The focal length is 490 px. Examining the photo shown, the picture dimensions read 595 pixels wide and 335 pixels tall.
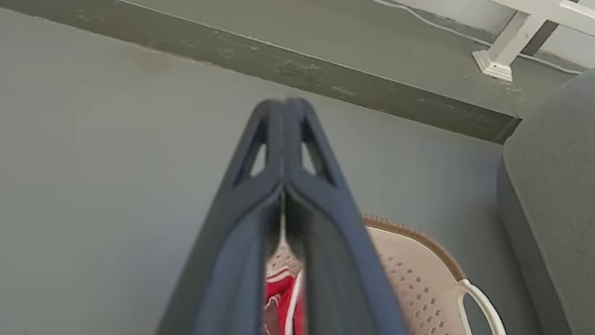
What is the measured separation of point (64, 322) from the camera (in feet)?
1.634

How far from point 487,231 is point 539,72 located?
0.515 meters

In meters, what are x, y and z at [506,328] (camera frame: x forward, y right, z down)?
(0.706, 0.279, 0.213)

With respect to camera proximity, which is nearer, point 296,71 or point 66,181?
point 66,181

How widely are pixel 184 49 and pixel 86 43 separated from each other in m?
0.160

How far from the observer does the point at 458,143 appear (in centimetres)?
95.0

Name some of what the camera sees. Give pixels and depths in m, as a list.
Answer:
- basket (425, 300): 0.568 m

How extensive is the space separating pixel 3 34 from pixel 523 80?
1.024 m

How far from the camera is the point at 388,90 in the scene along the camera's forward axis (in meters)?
0.888

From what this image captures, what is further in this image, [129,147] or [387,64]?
[387,64]

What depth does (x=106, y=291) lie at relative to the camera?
1.747ft

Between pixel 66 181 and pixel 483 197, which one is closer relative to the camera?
pixel 66 181

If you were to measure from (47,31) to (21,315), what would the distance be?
45.7cm

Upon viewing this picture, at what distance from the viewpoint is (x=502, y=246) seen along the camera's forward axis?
81.0cm

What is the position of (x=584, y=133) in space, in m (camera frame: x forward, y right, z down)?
(0.644, 0.370, -0.046)

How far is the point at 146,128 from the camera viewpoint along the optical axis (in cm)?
68.6

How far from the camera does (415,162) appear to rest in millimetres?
865

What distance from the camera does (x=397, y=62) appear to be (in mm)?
922
